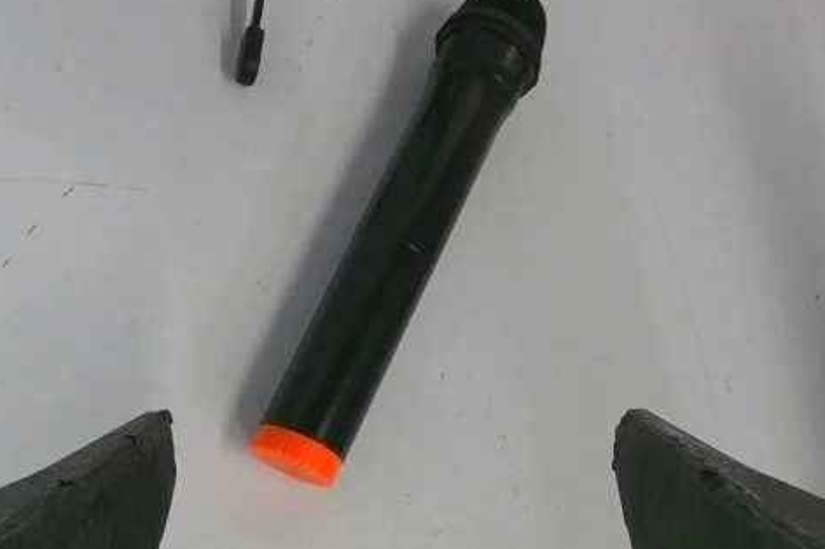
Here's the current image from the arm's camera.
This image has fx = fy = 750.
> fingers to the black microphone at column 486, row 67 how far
22.5 cm
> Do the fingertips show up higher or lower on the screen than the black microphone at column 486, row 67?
lower
